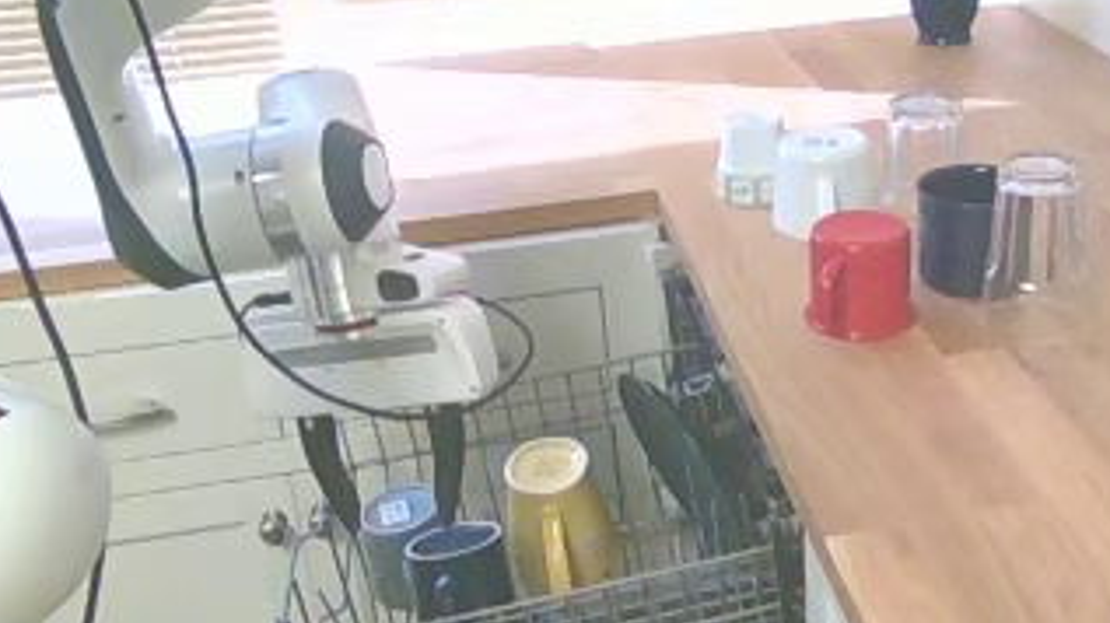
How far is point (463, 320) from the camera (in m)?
1.00
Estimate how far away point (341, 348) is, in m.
1.03
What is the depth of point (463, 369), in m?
1.00
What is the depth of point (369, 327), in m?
1.02
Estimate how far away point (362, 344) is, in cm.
102.9
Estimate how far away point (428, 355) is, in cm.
101.2
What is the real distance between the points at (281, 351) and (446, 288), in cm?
15.2
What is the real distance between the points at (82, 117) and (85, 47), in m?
0.06
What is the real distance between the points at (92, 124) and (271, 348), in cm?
26.6
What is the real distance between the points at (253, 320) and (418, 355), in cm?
15.0
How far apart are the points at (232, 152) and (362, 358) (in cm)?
20.0
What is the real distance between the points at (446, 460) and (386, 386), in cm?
7.1
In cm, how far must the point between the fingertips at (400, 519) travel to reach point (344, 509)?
4.4
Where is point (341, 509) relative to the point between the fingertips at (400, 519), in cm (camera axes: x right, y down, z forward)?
-4.7, -0.8, 0.1
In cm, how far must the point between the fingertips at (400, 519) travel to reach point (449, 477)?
6.2
